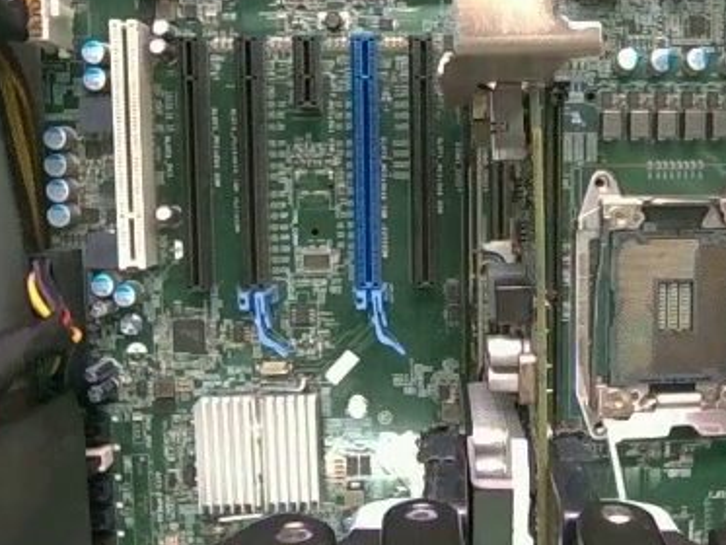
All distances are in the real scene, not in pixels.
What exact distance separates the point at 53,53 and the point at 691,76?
0.761 feet

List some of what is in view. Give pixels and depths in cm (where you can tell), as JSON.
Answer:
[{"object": "gpu", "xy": [508, 259]}, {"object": "motherboard", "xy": [287, 318], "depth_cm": 29.0}, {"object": "CPU socket", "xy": [672, 306], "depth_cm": 28.0}]

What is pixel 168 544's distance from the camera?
30.2 centimetres

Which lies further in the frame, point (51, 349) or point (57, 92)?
point (57, 92)

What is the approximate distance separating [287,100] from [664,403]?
180 millimetres

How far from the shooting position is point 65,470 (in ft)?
0.862

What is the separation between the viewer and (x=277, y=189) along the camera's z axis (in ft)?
0.932

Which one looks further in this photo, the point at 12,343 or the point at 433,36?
the point at 433,36

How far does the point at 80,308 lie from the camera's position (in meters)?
0.287

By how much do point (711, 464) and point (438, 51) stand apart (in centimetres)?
19.1

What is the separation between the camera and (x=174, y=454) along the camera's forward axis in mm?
298

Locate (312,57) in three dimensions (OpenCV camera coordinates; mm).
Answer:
(-17, -76, 269)

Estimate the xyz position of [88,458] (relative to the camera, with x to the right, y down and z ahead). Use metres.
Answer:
(-0.098, 0.066, 0.293)

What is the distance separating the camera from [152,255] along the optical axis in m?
0.282

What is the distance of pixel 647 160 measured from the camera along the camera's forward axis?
0.275 m

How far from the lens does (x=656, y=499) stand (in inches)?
11.50

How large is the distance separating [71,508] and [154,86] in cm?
14.6

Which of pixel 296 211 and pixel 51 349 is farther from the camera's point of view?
pixel 296 211
